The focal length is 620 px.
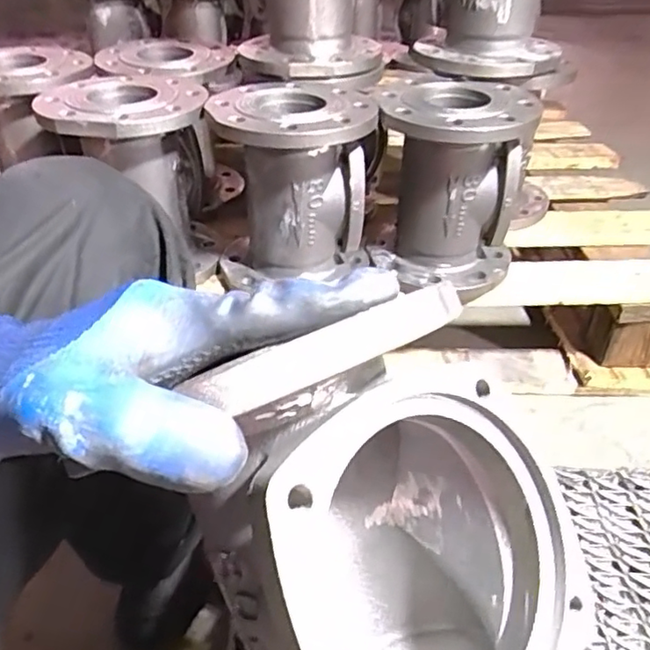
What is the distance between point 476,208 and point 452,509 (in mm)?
514

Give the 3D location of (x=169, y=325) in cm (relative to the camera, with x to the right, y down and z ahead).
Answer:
(-5.8, 0.0, 23.4)

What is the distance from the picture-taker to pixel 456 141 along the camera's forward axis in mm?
672

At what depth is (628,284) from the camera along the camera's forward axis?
803 mm

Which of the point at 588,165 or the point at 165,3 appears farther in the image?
the point at 165,3

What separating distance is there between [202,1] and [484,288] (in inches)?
38.03

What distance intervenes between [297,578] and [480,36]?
29.15 inches

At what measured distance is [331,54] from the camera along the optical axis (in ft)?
2.62

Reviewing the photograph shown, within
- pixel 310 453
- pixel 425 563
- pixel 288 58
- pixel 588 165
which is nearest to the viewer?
pixel 310 453

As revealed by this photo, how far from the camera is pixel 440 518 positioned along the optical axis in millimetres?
332

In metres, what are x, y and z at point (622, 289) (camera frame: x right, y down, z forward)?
(0.383, -0.046, 0.801)

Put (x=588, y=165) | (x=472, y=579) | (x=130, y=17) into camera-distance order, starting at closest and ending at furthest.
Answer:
(x=472, y=579), (x=588, y=165), (x=130, y=17)

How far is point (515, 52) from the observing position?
2.593 feet

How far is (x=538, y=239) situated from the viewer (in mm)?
925

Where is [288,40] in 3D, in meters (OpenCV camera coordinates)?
(-0.047, -0.366, 0.801)

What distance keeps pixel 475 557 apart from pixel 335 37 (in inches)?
27.40

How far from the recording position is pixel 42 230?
1.109 feet

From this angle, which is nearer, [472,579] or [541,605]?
[541,605]

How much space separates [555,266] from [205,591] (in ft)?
1.95

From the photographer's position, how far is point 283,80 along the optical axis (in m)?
0.78

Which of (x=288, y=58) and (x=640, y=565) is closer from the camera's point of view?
(x=640, y=565)

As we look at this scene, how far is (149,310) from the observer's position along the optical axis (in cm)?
23.5

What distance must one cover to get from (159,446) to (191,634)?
512 millimetres
